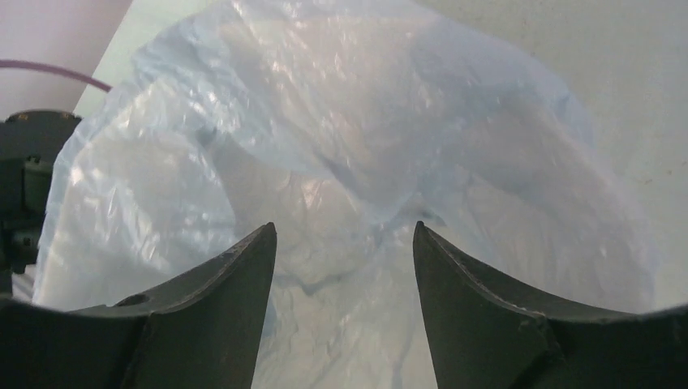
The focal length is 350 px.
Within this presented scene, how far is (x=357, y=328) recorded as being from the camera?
388 millimetres

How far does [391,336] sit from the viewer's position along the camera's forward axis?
38.0 cm

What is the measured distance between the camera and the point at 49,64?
0.536 metres

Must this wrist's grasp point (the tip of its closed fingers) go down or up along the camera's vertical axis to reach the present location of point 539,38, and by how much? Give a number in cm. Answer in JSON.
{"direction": "up", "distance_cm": 19.3}

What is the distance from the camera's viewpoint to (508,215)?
1.210 feet

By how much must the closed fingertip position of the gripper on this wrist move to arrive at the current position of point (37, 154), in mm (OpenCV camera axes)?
(-187, -41, 61)

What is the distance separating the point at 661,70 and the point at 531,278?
253 mm

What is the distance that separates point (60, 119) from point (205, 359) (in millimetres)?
248

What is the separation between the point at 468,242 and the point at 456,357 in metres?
0.299

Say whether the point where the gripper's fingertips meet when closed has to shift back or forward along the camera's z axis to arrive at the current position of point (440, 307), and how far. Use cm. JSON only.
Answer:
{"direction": "back", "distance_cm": 4.2}

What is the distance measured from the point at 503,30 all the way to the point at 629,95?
14.8 cm

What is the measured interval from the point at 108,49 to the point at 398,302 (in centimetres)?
58.4

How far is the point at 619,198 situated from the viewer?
1.123 ft

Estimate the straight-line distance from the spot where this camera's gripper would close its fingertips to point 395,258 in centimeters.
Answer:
24.8

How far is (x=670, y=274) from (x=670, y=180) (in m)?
0.091

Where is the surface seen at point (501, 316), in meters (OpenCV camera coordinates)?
(0.030, 0.024, 0.067)

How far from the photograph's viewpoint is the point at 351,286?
15.32 inches

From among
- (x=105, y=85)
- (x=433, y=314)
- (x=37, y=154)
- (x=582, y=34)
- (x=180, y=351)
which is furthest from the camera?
(x=105, y=85)

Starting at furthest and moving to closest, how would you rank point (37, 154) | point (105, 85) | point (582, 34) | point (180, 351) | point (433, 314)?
1. point (105, 85)
2. point (582, 34)
3. point (37, 154)
4. point (433, 314)
5. point (180, 351)

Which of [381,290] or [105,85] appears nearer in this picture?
[381,290]

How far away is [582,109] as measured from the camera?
1.209ft

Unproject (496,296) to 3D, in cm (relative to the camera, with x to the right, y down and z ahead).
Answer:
(3.3, 2.3, 7.8)

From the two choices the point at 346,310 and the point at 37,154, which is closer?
the point at 37,154

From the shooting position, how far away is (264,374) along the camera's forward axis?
0.390m

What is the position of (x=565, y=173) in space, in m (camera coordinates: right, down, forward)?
(0.221, -0.022, 0.351)

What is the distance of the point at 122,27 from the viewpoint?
0.550 m

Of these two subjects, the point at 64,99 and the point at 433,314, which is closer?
the point at 433,314
